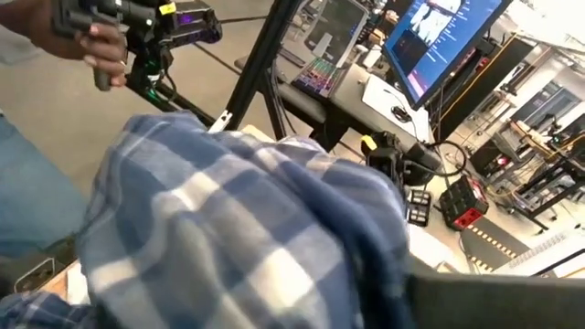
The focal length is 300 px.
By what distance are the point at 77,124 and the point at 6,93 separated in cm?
32.9

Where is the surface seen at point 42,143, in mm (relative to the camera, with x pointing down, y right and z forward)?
(-110, -1188, 1374)

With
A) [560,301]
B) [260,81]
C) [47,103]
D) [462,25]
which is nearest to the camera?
[560,301]

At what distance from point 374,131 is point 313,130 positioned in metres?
0.208

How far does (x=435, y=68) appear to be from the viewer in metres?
0.873

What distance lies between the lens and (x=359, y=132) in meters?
0.978

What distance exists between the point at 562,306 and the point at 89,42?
53.4cm

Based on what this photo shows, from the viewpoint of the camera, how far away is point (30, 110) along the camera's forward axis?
1461mm

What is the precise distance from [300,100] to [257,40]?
0.420m

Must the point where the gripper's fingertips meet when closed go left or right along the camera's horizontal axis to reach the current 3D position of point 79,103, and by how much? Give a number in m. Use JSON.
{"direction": "left", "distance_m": 1.231}

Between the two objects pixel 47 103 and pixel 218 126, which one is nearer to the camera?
pixel 218 126

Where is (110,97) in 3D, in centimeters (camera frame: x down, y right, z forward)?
(-42.7, -114.7, 181.3)

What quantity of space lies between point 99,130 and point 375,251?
1.888 metres

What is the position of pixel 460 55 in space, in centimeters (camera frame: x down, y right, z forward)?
(-29.5, 43.4, 77.9)

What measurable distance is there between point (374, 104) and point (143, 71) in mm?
737

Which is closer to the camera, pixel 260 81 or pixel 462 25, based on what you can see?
pixel 260 81

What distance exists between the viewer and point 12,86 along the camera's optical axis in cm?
150.3

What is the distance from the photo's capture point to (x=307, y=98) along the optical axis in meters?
1.007

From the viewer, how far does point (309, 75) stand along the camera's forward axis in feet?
3.712

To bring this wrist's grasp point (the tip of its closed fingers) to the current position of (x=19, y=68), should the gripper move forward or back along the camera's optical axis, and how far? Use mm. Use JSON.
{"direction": "forward", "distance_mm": 1495}

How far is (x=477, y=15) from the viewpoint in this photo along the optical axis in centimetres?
76.0

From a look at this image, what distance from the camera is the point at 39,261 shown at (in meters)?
0.332

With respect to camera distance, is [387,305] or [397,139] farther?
[397,139]

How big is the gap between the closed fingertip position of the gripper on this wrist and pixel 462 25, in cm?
93.5

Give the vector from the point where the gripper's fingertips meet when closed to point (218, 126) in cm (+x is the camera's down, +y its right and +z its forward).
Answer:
(-10.5, -17.9, 53.1)

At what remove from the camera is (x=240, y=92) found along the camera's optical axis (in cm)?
61.1

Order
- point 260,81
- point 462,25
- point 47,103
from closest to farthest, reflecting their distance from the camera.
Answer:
point 260,81 → point 462,25 → point 47,103
